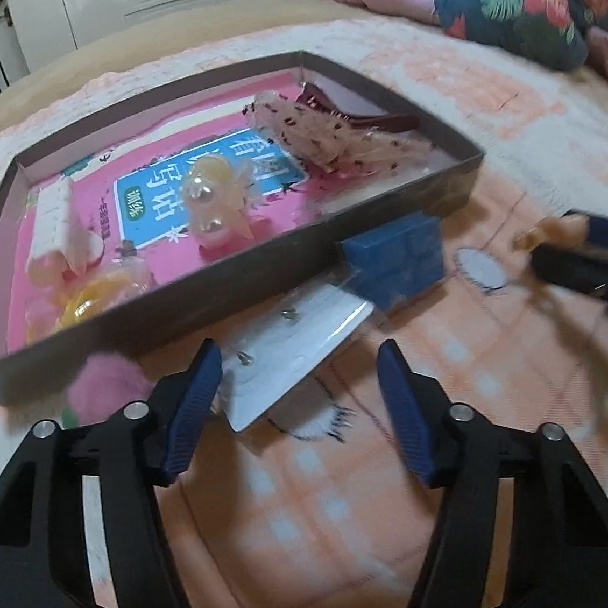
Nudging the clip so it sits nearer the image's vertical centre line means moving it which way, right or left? Left
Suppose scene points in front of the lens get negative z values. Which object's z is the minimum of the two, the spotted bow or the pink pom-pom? The spotted bow
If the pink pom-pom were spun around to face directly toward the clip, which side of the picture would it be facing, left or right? Right
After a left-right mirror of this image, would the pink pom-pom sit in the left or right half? Right
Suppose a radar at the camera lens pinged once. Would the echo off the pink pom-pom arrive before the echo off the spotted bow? Yes
